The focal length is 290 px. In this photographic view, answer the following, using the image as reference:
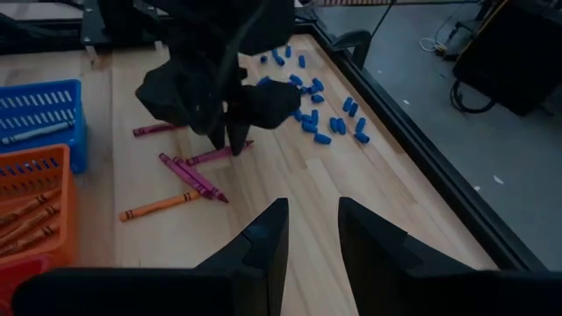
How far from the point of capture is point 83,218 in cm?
29.7

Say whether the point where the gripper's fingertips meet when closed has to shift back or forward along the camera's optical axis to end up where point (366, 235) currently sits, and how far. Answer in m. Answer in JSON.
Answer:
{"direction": "back", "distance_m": 0.035}

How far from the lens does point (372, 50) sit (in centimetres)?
234.2

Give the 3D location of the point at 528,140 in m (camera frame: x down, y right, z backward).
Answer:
(-0.115, 1.567, -1.814)

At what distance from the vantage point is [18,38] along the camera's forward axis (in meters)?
0.44

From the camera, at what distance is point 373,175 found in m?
0.39

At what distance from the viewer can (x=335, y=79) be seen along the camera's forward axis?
518 mm

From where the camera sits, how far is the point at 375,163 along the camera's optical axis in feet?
1.31

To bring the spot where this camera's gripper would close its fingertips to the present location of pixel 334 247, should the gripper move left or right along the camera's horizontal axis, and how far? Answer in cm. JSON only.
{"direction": "right", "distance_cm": 4.4}

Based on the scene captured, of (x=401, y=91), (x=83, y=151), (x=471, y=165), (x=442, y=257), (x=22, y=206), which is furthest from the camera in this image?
(x=401, y=91)

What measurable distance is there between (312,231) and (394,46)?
251.5cm

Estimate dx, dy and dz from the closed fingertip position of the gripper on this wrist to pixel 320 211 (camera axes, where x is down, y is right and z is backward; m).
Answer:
(0.045, 0.033, -0.230)

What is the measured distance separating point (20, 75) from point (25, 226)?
10.99 inches

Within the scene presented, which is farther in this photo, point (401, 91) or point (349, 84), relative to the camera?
point (401, 91)

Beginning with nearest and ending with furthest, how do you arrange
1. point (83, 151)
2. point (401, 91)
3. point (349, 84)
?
1. point (83, 151)
2. point (349, 84)
3. point (401, 91)

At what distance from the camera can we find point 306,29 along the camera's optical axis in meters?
0.61

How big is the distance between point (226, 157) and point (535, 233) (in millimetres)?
1675

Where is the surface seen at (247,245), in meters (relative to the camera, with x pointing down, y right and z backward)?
(0.020, -0.009, -0.067)

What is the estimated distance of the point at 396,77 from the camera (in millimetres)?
2112

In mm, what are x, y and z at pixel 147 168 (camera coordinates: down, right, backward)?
(11, -167, -347)

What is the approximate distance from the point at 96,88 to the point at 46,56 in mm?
121

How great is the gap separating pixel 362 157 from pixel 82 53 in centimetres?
48.8

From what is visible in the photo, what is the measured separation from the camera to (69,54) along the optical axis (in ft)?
1.54

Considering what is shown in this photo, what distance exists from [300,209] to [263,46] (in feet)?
0.62

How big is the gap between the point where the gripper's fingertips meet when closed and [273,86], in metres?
0.21

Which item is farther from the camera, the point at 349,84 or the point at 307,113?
the point at 349,84

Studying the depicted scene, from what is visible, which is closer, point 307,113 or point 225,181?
point 225,181
